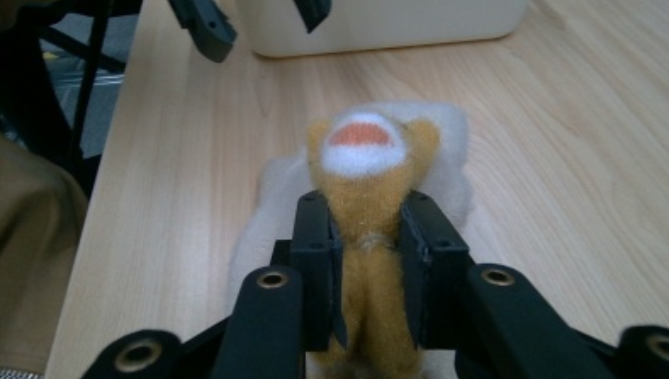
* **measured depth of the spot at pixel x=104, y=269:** 21.9 cm
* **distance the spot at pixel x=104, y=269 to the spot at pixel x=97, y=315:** 2.8 cm
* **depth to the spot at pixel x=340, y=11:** 30.2 cm
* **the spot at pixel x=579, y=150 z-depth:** 26.9 cm
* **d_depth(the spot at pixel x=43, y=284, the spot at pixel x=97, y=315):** 3.5 cm
